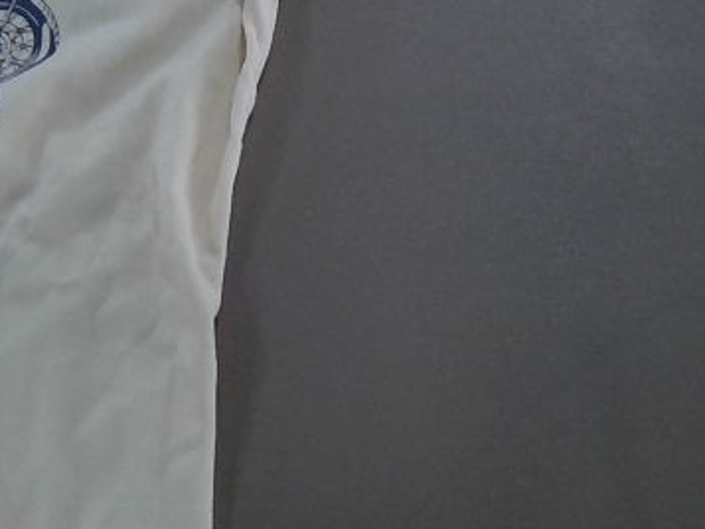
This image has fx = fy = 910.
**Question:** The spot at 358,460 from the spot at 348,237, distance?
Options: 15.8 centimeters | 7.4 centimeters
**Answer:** 7.4 centimeters

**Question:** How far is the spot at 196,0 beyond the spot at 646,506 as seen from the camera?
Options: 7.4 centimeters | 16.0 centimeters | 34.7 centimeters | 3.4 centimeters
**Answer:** 7.4 centimeters

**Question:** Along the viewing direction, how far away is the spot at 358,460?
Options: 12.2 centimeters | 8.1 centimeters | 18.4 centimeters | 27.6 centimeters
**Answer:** 27.6 centimeters

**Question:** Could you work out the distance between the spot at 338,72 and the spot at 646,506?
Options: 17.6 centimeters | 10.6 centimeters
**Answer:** 17.6 centimeters

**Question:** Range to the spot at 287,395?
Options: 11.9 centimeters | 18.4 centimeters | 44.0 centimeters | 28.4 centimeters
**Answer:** 28.4 centimeters

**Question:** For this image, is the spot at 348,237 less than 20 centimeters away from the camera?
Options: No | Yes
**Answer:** No

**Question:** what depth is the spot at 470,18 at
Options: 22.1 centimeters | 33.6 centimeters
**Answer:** 33.6 centimeters

